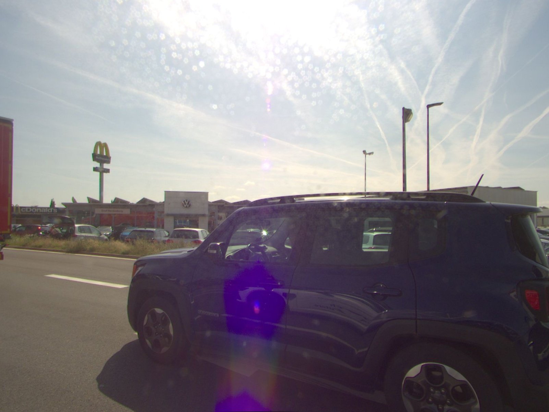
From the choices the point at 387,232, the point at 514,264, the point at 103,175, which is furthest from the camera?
the point at 103,175

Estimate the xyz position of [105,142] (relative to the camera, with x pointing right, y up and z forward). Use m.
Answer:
(-26.49, 9.54, 51.77)

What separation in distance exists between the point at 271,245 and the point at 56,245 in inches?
587

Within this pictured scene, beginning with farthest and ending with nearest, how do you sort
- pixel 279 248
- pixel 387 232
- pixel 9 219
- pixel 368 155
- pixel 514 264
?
1. pixel 368 155
2. pixel 9 219
3. pixel 279 248
4. pixel 387 232
5. pixel 514 264

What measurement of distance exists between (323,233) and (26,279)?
324 inches

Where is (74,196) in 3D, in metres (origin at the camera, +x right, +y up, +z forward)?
(-22.94, 1.01, 37.55)

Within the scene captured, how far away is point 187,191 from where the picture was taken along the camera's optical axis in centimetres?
3432

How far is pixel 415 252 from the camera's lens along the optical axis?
235 cm

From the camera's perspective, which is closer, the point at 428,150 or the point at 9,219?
the point at 9,219

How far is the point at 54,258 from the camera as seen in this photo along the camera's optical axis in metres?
11.9

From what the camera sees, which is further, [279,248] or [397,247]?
[279,248]

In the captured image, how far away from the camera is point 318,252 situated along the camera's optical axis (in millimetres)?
2727

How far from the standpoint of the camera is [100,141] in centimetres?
5090

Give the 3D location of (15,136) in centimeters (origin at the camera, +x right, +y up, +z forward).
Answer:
(-672, 173, 847)

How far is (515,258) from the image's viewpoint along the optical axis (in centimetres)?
216

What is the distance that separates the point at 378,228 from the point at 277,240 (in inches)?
79.1

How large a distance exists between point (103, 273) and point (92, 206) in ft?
100

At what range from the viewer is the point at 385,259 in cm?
370

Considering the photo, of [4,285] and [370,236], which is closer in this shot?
[370,236]

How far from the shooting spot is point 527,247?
2.18 meters

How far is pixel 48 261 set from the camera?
443 inches

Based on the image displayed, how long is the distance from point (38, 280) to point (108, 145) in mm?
50147

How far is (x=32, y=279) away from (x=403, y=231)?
8.85m
